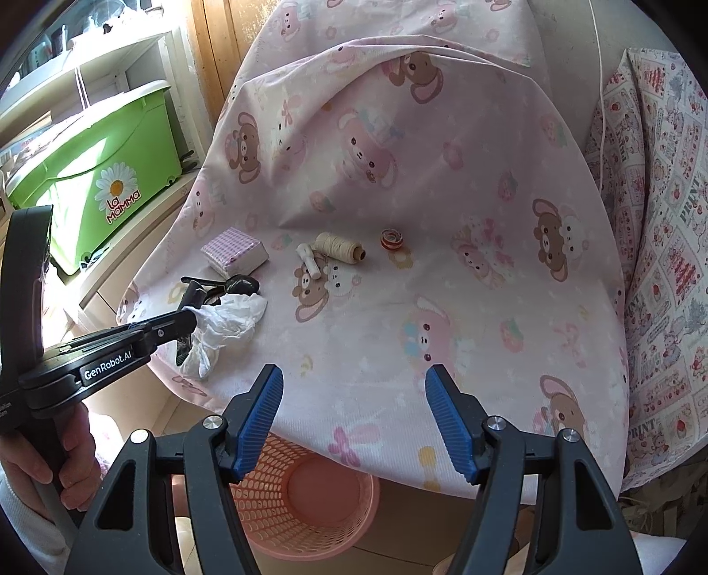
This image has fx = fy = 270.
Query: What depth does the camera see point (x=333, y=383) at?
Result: approx. 191 mm
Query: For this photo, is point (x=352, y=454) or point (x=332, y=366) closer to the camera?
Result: point (x=352, y=454)
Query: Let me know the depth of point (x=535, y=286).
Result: approx. 228 mm
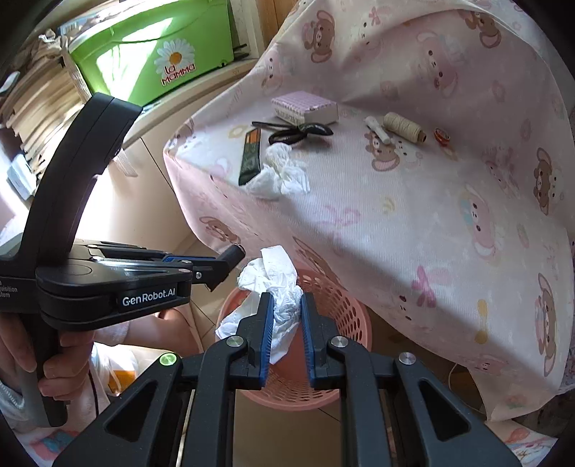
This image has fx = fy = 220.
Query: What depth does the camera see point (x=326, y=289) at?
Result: approx. 391 mm
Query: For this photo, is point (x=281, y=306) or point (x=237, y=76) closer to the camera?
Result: point (x=281, y=306)
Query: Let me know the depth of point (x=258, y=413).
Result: approx. 415 mm
